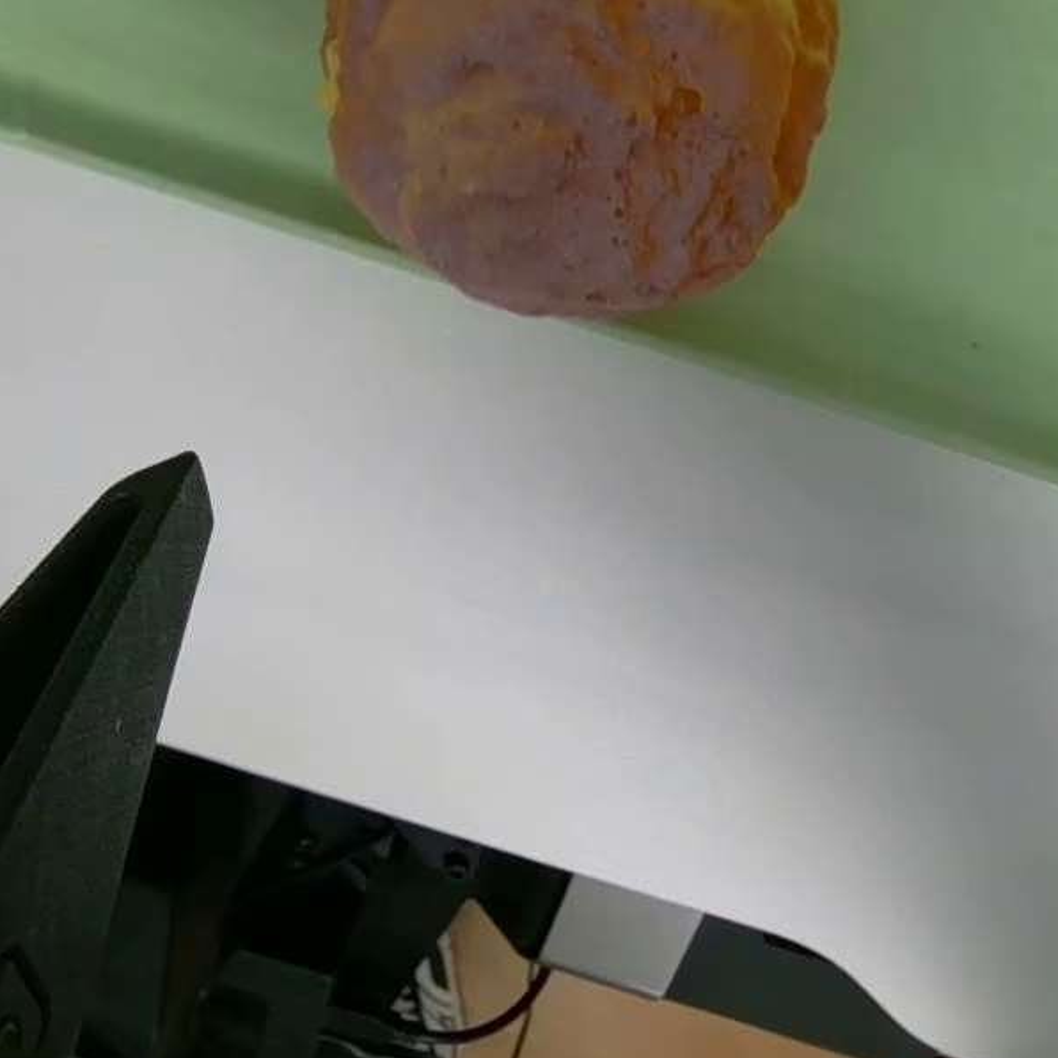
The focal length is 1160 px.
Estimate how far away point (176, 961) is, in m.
0.34
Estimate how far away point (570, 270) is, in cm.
15.4
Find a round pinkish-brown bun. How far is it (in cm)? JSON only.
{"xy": [583, 109], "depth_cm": 14.2}
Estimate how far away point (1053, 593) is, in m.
0.23
